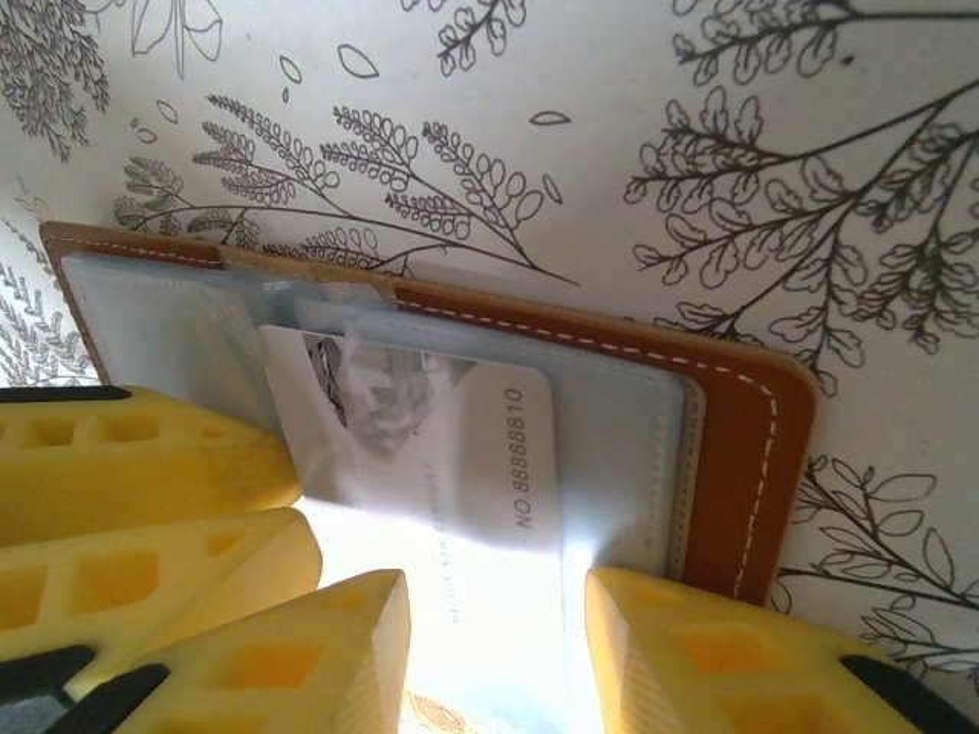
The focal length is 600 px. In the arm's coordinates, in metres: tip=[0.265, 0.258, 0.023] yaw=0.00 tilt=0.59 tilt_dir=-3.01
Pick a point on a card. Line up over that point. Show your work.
Card: pixel (444, 436)
Where the gripper would land: (521, 568)
Error right in the picture: about -0.013 m
Error up in the picture: about 0.023 m
Picture right, in the arm's axes = (cos(yaw), sin(yaw)) = (cos(0.00), sin(0.00)) = (1.000, 0.000)
Picture up, in the arm's axes = (-sin(yaw), cos(yaw)) = (0.000, 1.000)
Move = error right * picture right + error up * picture up = -0.013 * (1.000, 0.000) + 0.023 * (0.000, 1.000) = (-0.013, 0.023) m
New position = tip + move = (0.265, 0.258) + (-0.013, 0.023) = (0.252, 0.281) m
Distance to move = sqrt((-0.013)^2 + 0.023^2) = 0.026 m
Lined up to begin with (within 0.02 m)? 0.026 >= 0.02, so no
